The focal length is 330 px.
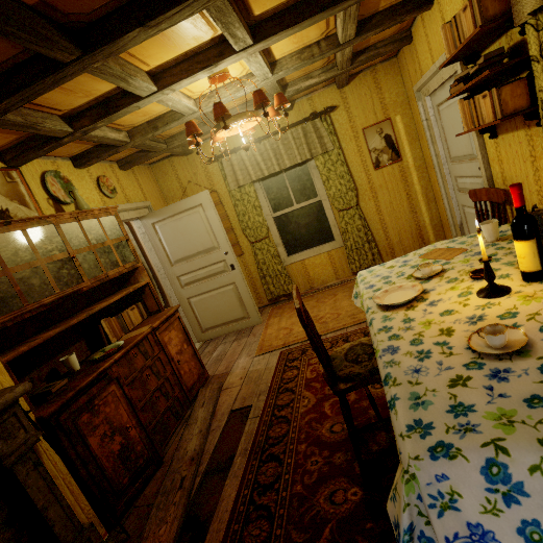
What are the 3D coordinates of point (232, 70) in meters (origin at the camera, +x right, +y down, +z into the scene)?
(-0.35, -1.91, 3.19)

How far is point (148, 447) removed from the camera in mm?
2758

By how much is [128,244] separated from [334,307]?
105 inches

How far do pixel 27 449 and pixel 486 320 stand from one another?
2410 millimetres

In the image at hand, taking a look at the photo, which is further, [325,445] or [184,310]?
[184,310]

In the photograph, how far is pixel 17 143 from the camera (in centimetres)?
312

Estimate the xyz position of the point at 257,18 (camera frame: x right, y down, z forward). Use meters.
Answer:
(-0.09, -1.86, 2.45)

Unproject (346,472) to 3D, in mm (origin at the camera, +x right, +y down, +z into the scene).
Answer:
(459, 1216, 1994)

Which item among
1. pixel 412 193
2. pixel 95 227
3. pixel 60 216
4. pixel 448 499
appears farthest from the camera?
pixel 412 193

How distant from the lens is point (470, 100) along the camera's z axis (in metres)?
2.34

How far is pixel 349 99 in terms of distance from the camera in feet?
15.8

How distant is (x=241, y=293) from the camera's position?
5.00 metres

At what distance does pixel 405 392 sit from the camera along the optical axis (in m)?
1.16

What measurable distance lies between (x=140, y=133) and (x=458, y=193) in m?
3.83

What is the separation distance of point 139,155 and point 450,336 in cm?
459

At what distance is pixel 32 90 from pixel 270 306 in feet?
14.1

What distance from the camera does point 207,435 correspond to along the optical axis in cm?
295

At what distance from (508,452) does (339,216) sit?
4.60 meters

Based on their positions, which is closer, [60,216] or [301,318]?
[301,318]

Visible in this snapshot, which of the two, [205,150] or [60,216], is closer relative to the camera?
[60,216]

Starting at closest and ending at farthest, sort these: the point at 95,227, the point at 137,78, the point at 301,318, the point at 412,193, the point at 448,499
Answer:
the point at 448,499
the point at 301,318
the point at 137,78
the point at 95,227
the point at 412,193

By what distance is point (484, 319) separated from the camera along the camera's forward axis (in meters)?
1.39

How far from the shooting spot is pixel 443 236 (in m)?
5.07
